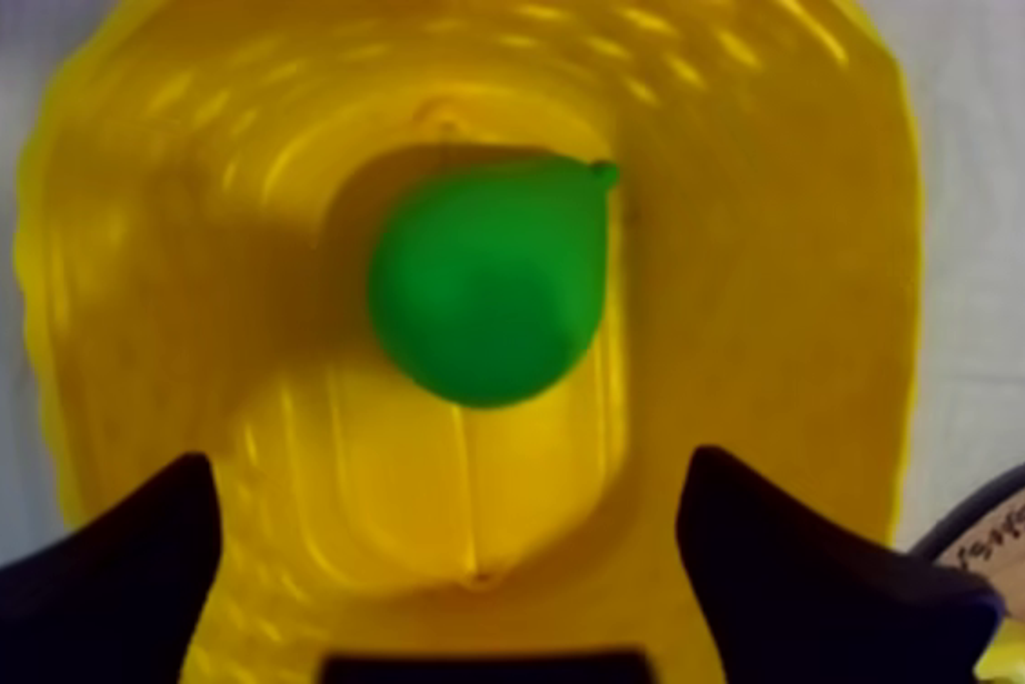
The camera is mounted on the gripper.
I'm about to grab the green pear. How wide is it?
(A) 6.2 inches
(B) 1.3 inches
(C) 2.9 inches
(D) 0.6 inches
C
Please tell me the depth of the green pear as seen from the camera.
(A) 8.0 inches
(B) 16.0 inches
A
